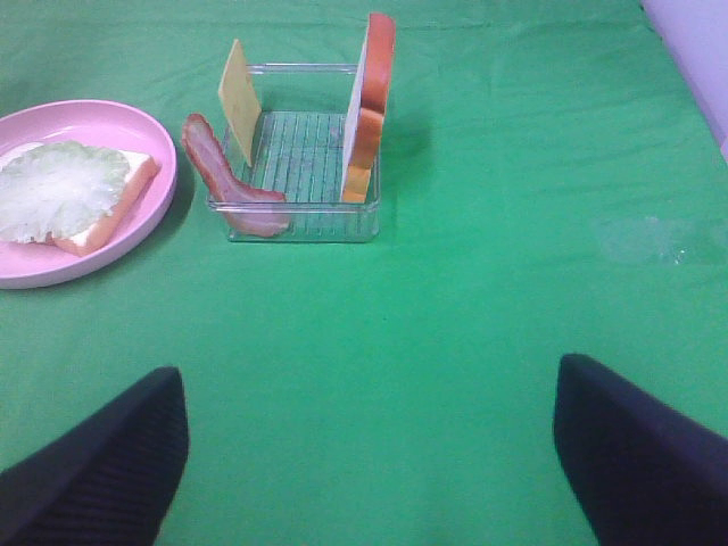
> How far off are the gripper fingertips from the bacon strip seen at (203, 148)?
The fingertips are 346 mm from the bacon strip seen at (203, 148).
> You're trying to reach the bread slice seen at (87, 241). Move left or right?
Left, I think.
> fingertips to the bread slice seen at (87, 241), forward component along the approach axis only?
316 mm or so.
